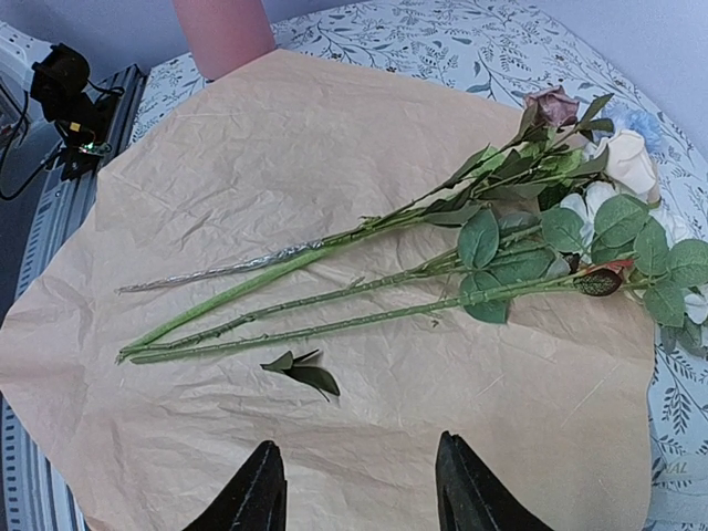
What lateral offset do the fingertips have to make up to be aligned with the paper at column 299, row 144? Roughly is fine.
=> Left 6 cm
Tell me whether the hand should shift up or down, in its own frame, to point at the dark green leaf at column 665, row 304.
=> Down
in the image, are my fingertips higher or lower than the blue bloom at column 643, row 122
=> Lower
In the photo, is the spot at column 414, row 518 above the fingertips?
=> No
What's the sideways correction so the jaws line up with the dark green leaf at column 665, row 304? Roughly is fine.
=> Right 22 cm
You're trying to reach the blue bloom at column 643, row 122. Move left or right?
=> Right
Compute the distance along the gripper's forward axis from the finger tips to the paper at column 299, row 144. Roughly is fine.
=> 31 cm
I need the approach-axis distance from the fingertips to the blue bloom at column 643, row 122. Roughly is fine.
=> 28 cm
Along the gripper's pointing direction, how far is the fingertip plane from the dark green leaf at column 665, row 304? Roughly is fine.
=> 11 cm
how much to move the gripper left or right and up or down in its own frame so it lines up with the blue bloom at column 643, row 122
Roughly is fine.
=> Right 31 cm / up 10 cm
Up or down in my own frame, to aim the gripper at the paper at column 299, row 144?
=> Up
